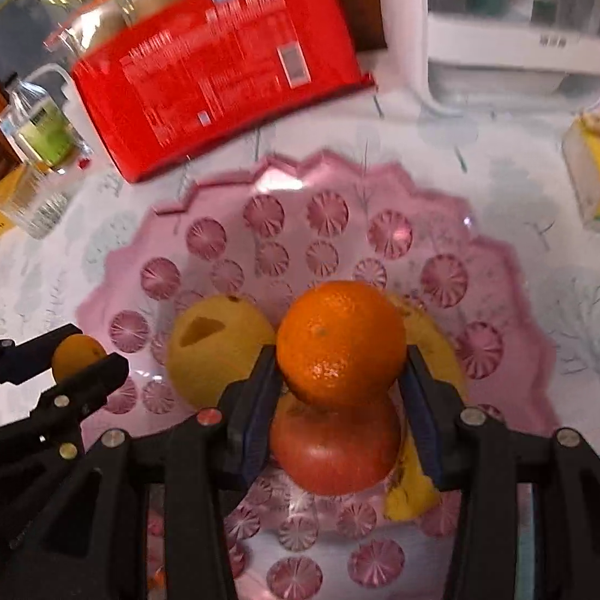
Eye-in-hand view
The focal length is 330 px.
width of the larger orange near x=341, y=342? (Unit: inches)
1.7 in.
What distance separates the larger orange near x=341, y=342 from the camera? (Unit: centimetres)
10.0 cm.
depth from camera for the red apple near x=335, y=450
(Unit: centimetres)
13.1 cm.
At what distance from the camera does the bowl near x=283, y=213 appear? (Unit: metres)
0.217 m.
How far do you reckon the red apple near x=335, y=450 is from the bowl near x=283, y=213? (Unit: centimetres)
14.9 cm.
